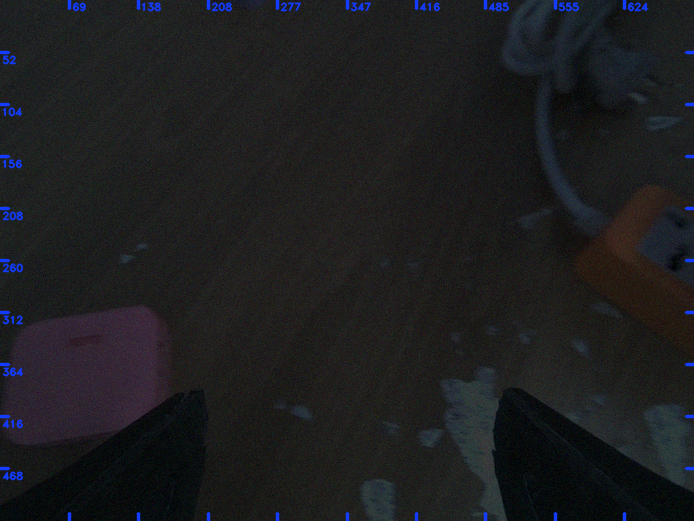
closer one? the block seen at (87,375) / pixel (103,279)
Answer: the block seen at (87,375)
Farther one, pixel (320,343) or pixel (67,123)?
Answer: pixel (67,123)
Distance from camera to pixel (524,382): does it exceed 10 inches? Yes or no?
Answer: no
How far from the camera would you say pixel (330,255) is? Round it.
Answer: 9 inches
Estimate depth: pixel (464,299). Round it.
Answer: 8 inches
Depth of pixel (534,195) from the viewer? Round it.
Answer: 9 inches
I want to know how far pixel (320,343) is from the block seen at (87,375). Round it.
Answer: 4 inches
